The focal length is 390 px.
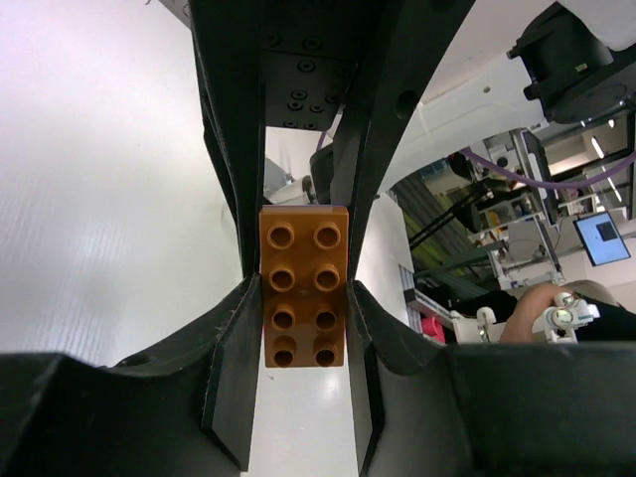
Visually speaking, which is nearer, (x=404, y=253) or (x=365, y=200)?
(x=365, y=200)

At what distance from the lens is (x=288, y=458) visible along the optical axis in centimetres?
42.4

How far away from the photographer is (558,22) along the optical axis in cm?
33.8

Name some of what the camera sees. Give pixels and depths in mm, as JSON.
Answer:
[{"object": "orange studded plastic brick", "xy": [305, 283], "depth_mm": 139}]

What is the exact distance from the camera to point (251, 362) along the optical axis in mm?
117

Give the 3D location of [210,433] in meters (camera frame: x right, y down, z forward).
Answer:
(-0.021, 0.037, 0.074)

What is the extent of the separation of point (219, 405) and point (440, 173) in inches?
189.34

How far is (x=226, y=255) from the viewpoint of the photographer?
1.497ft

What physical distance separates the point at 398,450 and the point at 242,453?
0.197 ft

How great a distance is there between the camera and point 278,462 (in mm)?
409

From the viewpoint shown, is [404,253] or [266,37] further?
[404,253]

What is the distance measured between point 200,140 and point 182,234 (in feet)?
0.458

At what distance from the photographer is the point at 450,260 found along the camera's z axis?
3288 mm

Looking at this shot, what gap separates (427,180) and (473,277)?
5.126 feet

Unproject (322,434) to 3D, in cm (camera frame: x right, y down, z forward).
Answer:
(0.1, 24.5, 48.4)

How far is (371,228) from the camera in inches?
33.97

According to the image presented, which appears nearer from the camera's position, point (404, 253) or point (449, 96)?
point (449, 96)

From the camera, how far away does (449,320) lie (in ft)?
3.420
